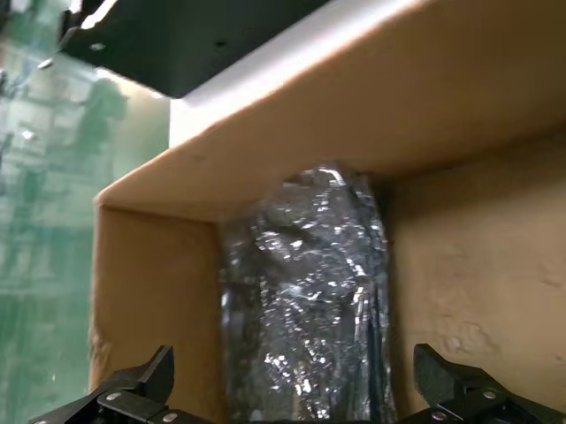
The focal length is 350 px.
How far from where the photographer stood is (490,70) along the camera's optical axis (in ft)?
0.48

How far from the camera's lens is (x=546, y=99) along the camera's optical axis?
17.4 cm

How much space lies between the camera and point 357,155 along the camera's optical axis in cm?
22.3

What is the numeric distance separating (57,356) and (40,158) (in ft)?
7.33

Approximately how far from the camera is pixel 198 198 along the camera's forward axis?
273 mm

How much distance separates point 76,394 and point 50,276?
1.17 meters

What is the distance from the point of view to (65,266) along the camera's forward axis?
2.88 metres

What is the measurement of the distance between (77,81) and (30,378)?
2.78 m

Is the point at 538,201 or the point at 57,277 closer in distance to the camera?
the point at 538,201

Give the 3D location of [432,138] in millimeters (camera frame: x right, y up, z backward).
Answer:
(90, 43, -206)

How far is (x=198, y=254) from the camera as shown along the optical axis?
12.46 inches

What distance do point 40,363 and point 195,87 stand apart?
3.43 m

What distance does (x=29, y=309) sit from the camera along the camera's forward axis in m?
3.31

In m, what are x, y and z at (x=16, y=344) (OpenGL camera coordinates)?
(-2.616, -1.325, -3.398)

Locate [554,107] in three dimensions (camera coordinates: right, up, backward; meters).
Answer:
(0.145, 0.055, -0.182)

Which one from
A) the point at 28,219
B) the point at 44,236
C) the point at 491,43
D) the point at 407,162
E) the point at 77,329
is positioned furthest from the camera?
the point at 28,219

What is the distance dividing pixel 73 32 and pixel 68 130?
352.1 centimetres

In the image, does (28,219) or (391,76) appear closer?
(391,76)

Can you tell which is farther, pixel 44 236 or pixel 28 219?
pixel 28 219

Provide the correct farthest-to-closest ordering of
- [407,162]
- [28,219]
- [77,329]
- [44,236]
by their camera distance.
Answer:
[28,219] → [44,236] → [77,329] → [407,162]

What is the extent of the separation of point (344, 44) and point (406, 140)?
96 millimetres

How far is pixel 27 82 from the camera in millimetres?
4674

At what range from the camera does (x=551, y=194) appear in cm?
21.2
